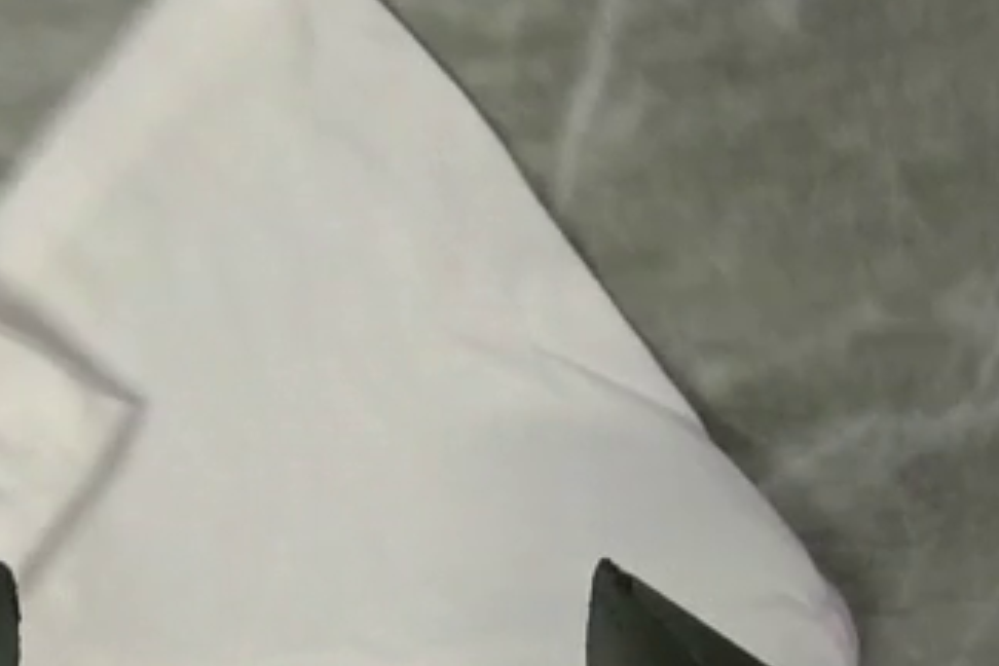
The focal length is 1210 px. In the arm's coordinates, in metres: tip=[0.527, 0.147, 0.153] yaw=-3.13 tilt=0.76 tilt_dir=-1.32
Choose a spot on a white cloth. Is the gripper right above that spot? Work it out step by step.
White cloth: at (309, 430)
Spot straight below the gripper: (460, 445)
Gap right in the picture ≈ -0.036 m
Gap up in the picture ≈ 0.002 m
Picture right, in the arm's axes = (cos(yaw), sin(yaw)) = (cos(-3.13), sin(-3.13)) = (-1.000, -0.012)
Picture up, in the arm's axes = (-sin(yaw), cos(yaw)) = (0.012, -1.000)
Move = gap right * picture right + gap up * picture up = -0.036 * (-1.000, -0.012) + 0.002 * (0.012, -1.000) = (0.036, -0.002) m
New position = tip + move = (0.527, 0.147) + (0.036, -0.002) = (0.563, 0.145) m
Length of the move = sqrt(0.036^2 + (-0.002)^2) = 0.036 m
Lined up (within 0.02 m)? 0.036 >= 0.02, so no
